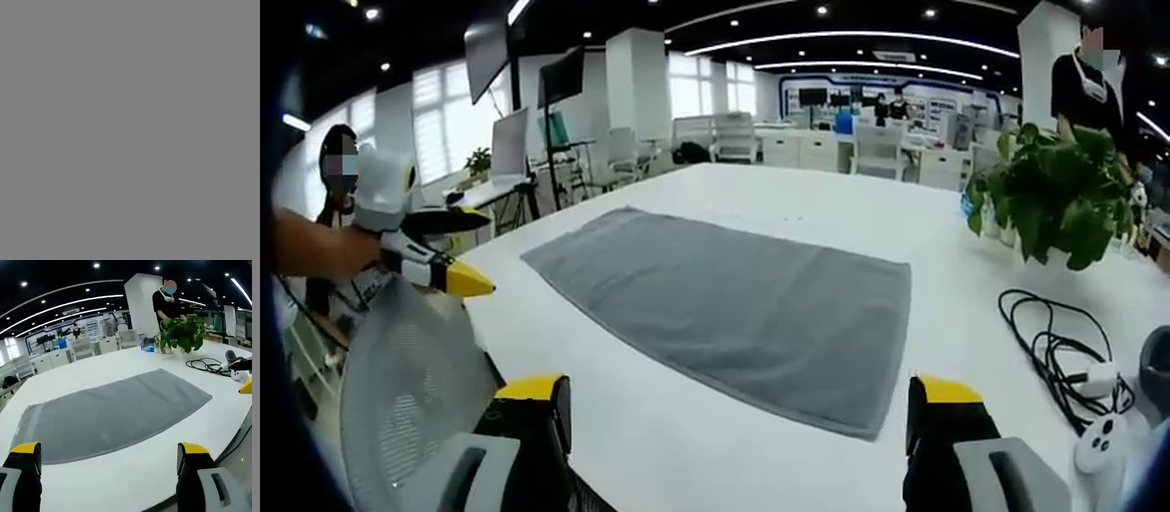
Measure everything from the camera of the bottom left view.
Query: How far off is the table at x=123, y=479 from whoever took this picture?
Result: approx. 7.2 inches
Query: please estimate depth for pixel x=108, y=329
Result: approx. 130.9 inches
Query: Camera-to-pixel x=28, y=417 range?
Result: approx. 14.9 inches
Query: At what distance from the camera does pixel x=128, y=473 appear?
Result: approx. 7.7 inches
Query: Compare the depth of the towel at x=109, y=413 and pixel x=125, y=477. Which is farther?
Result: the towel at x=109, y=413
Query: From the towel at x=109, y=413, how far is the table at x=123, y=479?
Result: approx. 8.6 inches
Query: Let me know the depth of pixel x=167, y=417.
Result: approx. 12.8 inches
